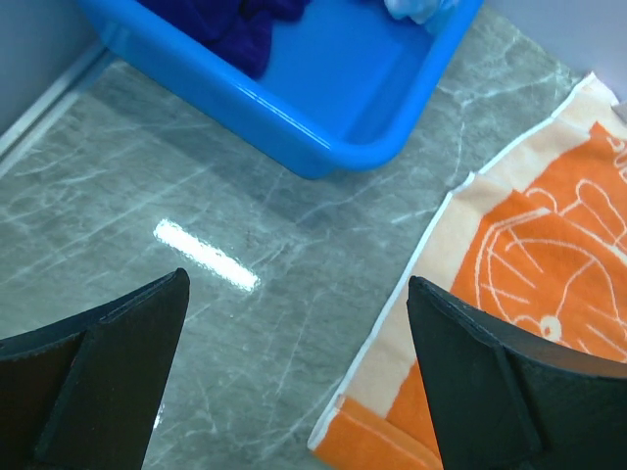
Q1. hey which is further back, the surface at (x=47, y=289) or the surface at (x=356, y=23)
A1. the surface at (x=356, y=23)

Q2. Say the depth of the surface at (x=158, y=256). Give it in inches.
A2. ~13.0in

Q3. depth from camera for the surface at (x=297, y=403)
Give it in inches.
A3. ~13.1in

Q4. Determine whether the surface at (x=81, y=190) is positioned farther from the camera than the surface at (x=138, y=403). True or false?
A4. true

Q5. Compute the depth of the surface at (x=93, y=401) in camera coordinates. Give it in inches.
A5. ~3.4in

